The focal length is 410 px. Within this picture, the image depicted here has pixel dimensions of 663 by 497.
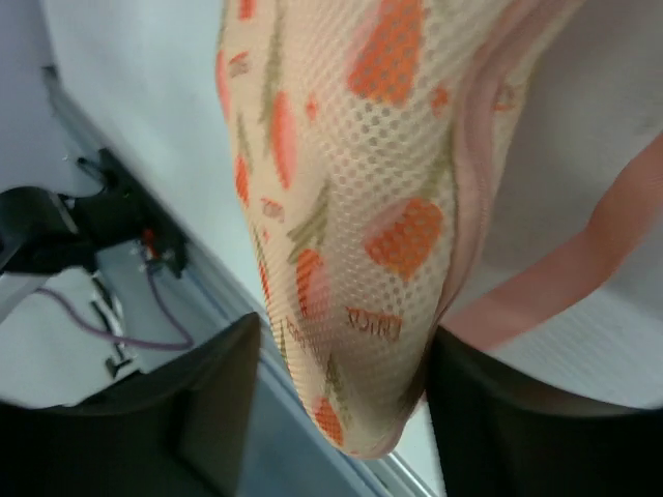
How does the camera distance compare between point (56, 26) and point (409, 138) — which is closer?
point (409, 138)

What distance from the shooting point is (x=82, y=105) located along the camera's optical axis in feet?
1.81

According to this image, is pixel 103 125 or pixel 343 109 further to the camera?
pixel 103 125

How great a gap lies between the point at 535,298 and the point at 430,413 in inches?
3.28

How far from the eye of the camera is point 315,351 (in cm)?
12.0

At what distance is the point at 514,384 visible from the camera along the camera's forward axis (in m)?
0.08

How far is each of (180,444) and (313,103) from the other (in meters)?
0.09

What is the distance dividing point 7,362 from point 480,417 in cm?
95.1

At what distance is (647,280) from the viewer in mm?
146

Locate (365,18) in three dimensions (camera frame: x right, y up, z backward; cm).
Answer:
(0.6, 5.7, -9.8)

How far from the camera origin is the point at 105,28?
40.3cm

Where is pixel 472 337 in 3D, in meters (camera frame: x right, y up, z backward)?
(0.069, -0.043, -0.212)

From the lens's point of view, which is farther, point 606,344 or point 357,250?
point 606,344

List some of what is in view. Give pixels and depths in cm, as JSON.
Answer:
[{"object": "bag", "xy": [342, 207], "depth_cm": 11.6}]

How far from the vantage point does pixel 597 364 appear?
0.562 ft

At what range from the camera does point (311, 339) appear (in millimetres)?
124

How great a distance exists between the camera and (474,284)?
201mm

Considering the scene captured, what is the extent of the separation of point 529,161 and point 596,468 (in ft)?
0.44
